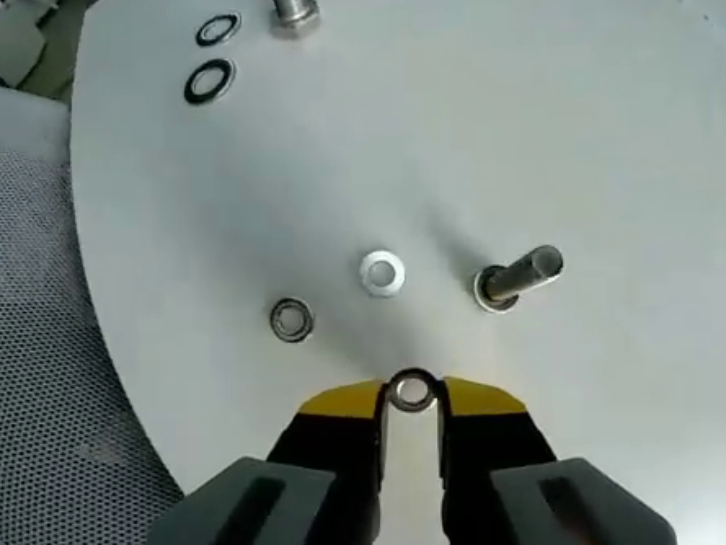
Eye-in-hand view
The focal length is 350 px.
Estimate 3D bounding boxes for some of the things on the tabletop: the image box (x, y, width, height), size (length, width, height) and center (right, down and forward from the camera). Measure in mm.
- silver metal bolt: [473, 245, 90, 67]; [18, 13, 61]; [48, 5, 105] mm

